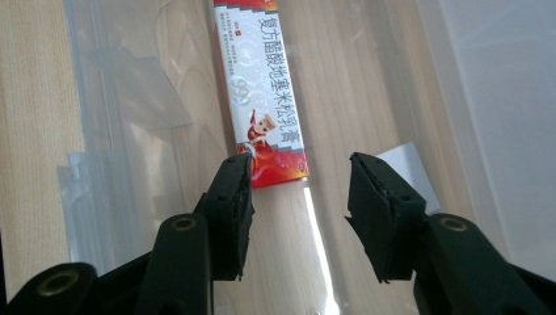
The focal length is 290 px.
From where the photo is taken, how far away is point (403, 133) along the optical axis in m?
0.21

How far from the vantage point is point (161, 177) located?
0.19 m

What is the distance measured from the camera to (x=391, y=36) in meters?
0.22

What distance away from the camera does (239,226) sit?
0.259 ft

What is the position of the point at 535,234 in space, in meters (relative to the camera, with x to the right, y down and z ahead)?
(0.196, 0.058, 0.215)

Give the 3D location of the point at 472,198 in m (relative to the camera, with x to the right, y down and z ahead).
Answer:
(0.146, 0.031, 0.211)

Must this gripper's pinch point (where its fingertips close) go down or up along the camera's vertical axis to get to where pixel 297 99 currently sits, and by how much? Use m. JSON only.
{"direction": "up", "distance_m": 0.048}

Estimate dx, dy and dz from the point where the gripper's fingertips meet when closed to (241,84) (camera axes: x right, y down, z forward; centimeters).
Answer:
(-3.0, -5.0, 5.9)

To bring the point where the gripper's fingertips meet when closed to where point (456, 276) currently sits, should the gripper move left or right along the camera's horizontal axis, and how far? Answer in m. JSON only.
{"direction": "right", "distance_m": 0.025}

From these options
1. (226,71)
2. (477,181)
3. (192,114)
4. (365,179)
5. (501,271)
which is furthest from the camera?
(477,181)

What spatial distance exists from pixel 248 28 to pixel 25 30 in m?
0.15

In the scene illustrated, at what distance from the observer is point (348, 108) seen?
0.680 ft

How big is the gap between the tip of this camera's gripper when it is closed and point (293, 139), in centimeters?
6.0

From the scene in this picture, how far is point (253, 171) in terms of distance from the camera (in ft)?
0.54

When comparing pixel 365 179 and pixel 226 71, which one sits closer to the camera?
pixel 365 179

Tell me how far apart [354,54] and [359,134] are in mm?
61

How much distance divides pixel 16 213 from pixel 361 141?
0.23 m

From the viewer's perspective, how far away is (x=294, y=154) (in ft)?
0.55

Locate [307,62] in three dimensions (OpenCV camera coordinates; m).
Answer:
(0.022, -0.069, 0.208)

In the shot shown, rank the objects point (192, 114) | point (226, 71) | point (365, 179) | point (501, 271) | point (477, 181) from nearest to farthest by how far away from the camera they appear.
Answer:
point (501, 271)
point (365, 179)
point (226, 71)
point (192, 114)
point (477, 181)

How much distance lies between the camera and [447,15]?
0.23 m

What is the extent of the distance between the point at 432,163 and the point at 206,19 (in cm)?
19.5

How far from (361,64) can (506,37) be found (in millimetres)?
131

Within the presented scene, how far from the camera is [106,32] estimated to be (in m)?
0.19

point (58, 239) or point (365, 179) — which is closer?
point (365, 179)

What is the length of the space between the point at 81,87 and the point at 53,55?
29mm
